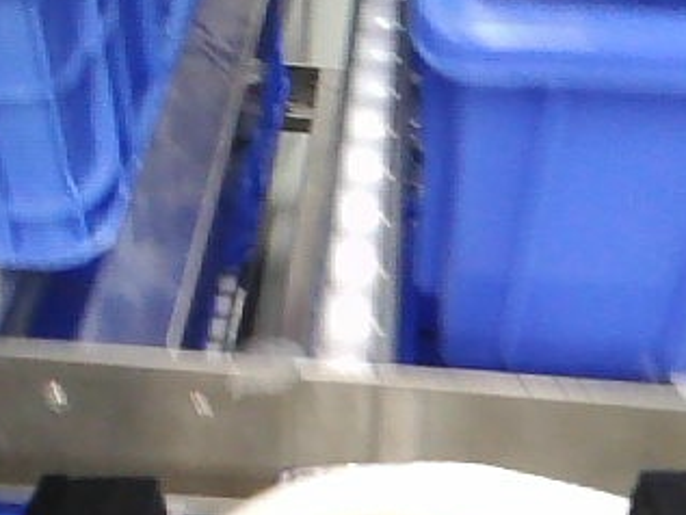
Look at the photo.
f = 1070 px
Question: Would point (x=500, y=314) be more than 50 centimeters from the camera in this shot?
Answer: no

Question: How far is point (x=464, y=479) to the white rollers @ (x=364, y=167)?
Answer: 41.8 centimeters

Question: What's the camera's distance to the white rollers @ (x=364, y=167)?
Answer: 52.1 centimeters

Question: What's the as-the-crow-flies distance from point (x=611, y=254) to point (x=682, y=239)?
Answer: 2.7 centimeters

Question: Find the depth of point (x=35, y=18).
Answer: 39.1 centimeters

Question: Is point (x=457, y=511) less than 20 centimeters away from where the picture was taken?
Answer: yes

Question: Who is nearer to the camera, point (x=343, y=414) or point (x=464, y=479)?
Answer: point (x=464, y=479)

Question: How far do you reckon point (x=343, y=414) is from point (x=457, y=511)?
Answer: 32.1 centimeters

